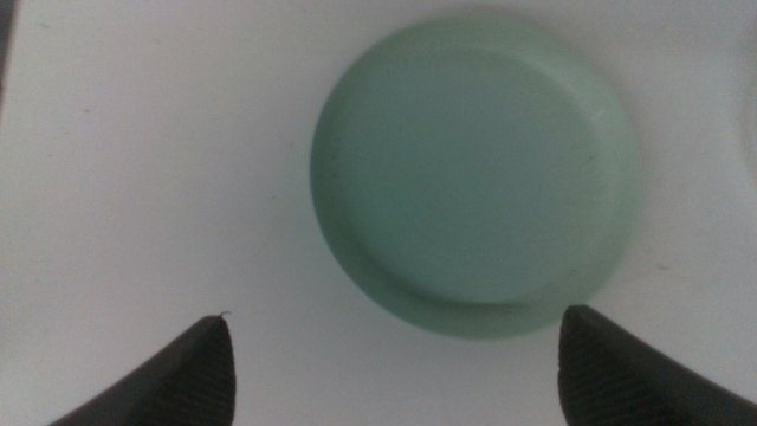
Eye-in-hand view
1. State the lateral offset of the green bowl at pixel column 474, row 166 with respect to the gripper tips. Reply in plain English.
The lateral offset of the green bowl from the gripper fingertips is 2.2 inches right.
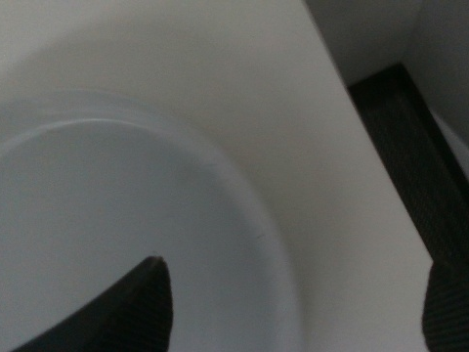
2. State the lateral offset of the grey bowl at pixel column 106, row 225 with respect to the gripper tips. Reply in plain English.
The lateral offset of the grey bowl at pixel column 106, row 225 from the gripper fingertips is 3.0 inches left.
